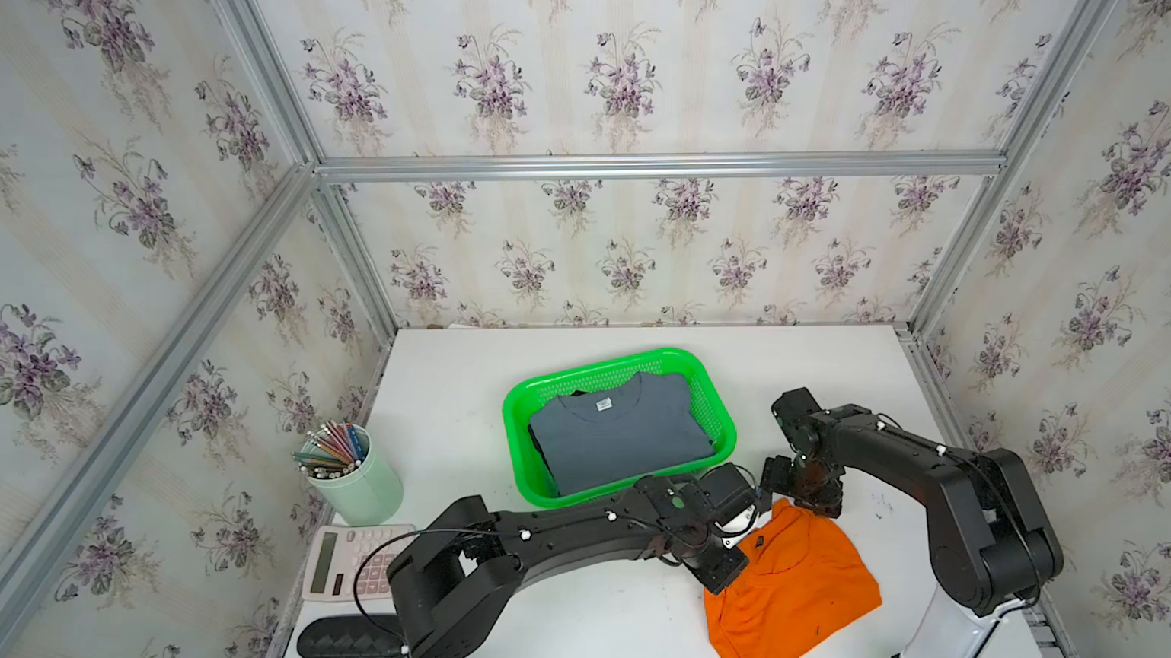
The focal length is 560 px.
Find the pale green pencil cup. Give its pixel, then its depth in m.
(342, 461), 0.892 m
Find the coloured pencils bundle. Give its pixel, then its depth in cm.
(337, 449), 88.3 cm
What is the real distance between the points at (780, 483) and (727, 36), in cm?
68.8
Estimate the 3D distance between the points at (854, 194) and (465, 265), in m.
0.78
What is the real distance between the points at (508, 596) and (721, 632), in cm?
47.5
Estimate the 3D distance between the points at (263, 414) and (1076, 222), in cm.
131.3
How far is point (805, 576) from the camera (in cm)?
87.2
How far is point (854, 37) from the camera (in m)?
0.85
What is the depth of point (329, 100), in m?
0.90
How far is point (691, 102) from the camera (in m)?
0.92
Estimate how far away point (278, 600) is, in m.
0.89
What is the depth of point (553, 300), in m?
1.22
